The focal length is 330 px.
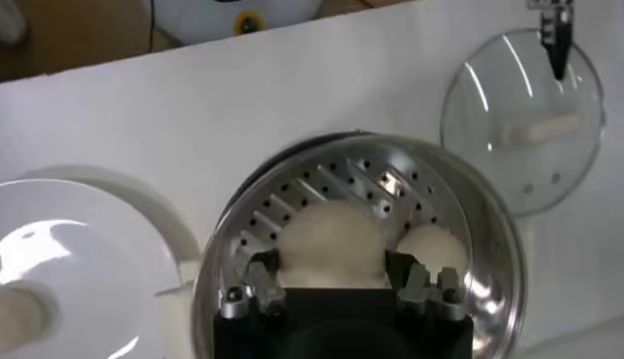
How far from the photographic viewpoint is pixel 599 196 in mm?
545

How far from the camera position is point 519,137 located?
482mm

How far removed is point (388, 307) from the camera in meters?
0.151

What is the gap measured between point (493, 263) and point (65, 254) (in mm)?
521

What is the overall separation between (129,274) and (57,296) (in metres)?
0.099

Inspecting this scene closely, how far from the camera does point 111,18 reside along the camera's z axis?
102.7 cm

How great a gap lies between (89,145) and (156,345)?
0.933ft

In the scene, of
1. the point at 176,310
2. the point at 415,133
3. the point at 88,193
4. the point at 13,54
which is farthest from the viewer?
the point at 13,54

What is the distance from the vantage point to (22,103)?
1.341ft

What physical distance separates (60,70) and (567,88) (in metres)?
1.329

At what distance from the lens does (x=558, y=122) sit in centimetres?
45.8

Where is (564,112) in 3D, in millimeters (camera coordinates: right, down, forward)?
(369, -97, 467)

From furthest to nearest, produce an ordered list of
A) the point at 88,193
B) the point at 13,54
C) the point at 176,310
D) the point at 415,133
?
the point at 13,54
the point at 415,133
the point at 88,193
the point at 176,310

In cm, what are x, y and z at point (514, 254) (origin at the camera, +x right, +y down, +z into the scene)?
(19.0, 7.0, 30.2)

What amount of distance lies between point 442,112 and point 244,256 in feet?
1.181

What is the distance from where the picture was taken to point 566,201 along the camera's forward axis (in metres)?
0.537

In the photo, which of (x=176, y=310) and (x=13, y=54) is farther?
(x=13, y=54)

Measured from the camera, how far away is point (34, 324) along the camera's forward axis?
0.434m

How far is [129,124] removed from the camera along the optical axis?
42.9 centimetres

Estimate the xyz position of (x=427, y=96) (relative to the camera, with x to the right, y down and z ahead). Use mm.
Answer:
(173, -124, 486)

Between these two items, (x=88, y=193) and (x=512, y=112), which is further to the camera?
(x=512, y=112)

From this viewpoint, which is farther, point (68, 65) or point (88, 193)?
point (68, 65)

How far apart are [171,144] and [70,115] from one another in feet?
0.419
